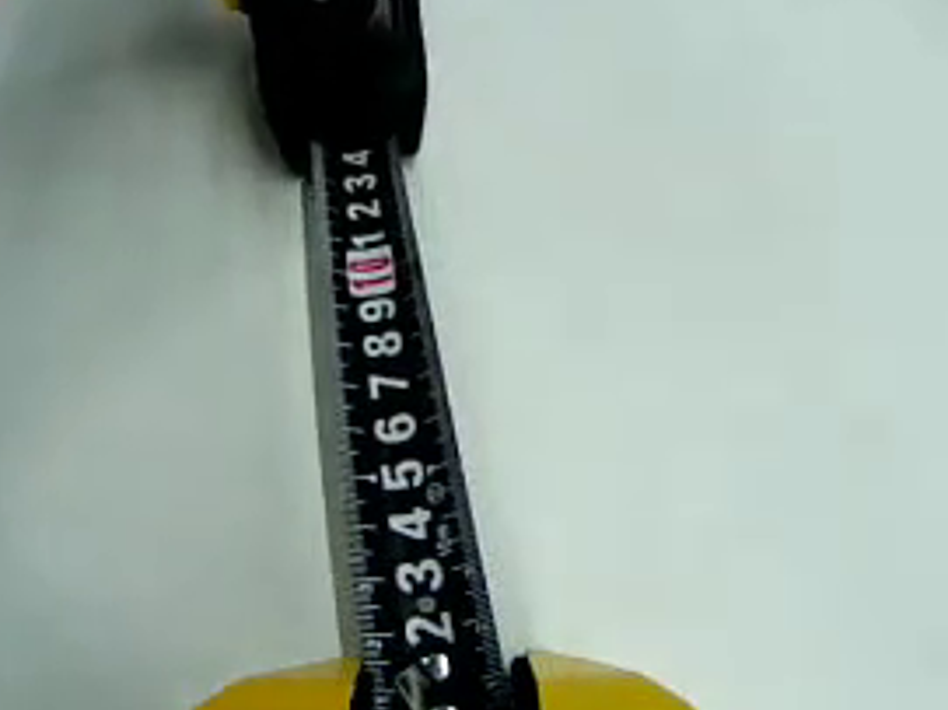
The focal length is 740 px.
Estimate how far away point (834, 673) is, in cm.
11.6
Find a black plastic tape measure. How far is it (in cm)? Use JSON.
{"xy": [418, 592], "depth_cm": 12.7}
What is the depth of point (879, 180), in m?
0.19
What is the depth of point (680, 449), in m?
0.15
